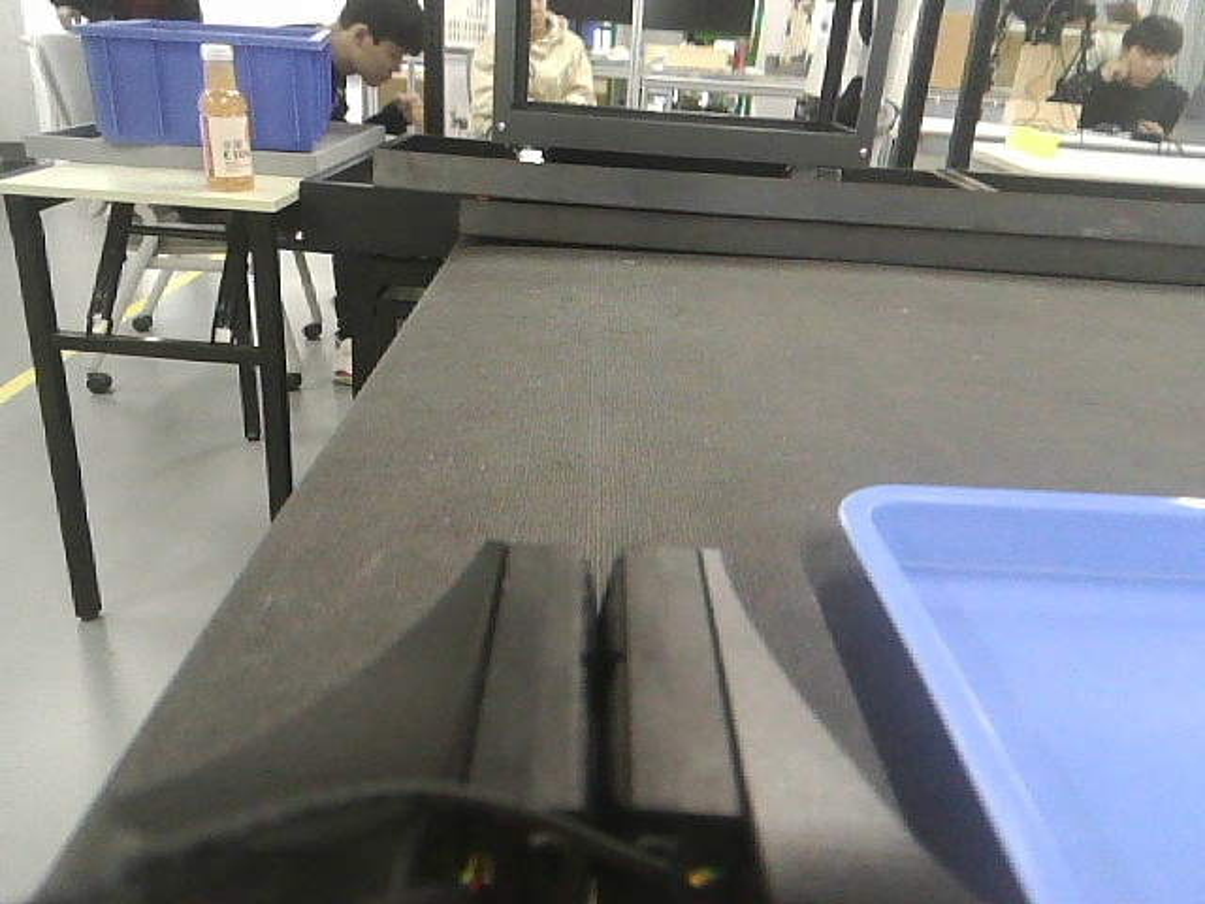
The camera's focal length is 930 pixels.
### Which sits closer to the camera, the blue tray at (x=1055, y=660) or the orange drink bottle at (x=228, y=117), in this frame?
the blue tray

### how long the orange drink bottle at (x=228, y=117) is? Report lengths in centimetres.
18.3 centimetres

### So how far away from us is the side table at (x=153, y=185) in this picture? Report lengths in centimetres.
129.3 centimetres

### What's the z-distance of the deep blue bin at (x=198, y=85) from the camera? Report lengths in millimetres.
1310 millimetres

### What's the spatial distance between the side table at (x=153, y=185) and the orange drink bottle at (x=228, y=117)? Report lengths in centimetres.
15.3 centimetres

